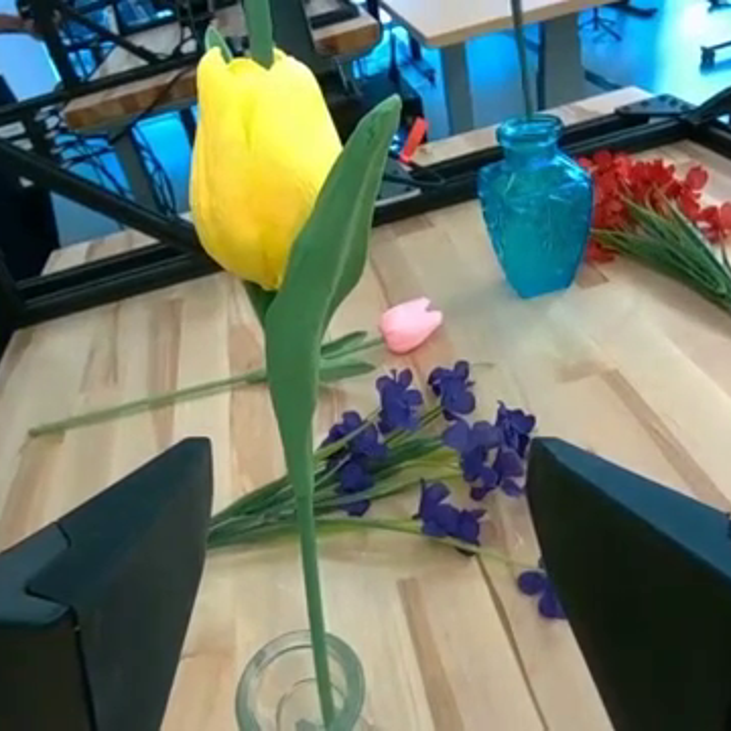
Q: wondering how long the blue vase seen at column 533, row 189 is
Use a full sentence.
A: The overall length of the blue vase seen at column 533, row 189 works out to 13.2 cm.
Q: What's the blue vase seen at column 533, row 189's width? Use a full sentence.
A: To grasp the blue vase seen at column 533, row 189, the gripper must open about 7.7 cm.
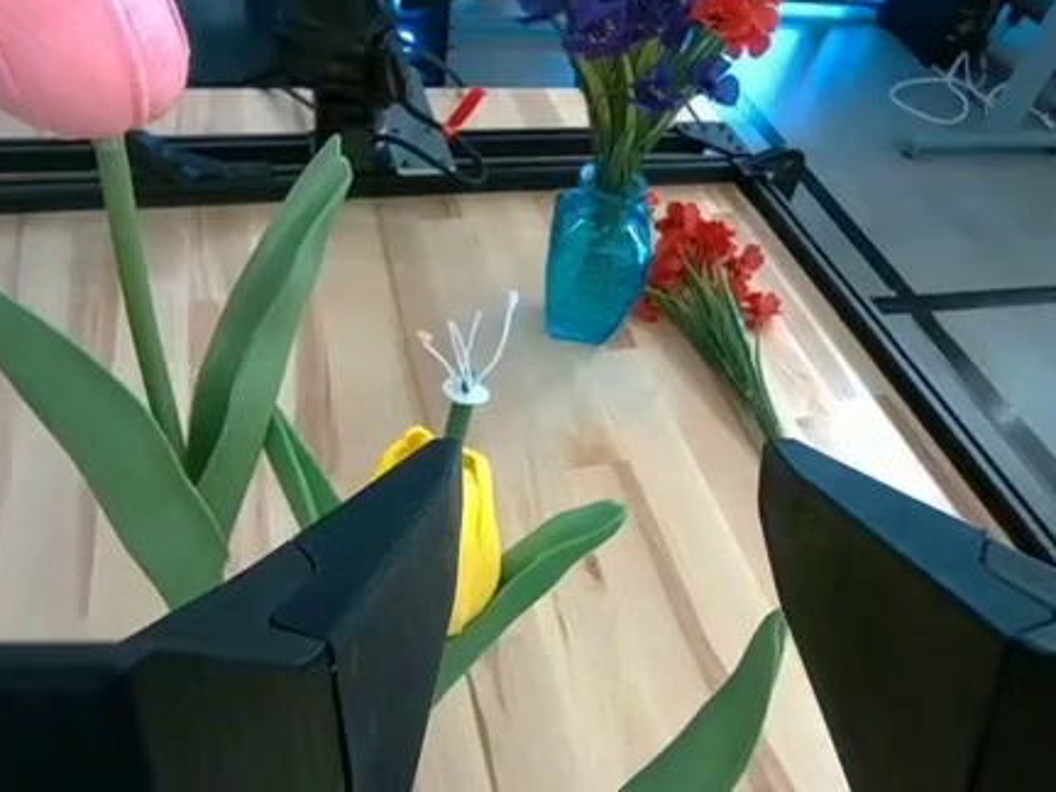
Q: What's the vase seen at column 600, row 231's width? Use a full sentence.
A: To grasp the vase seen at column 600, row 231, the gripper must open about 6.6 cm.
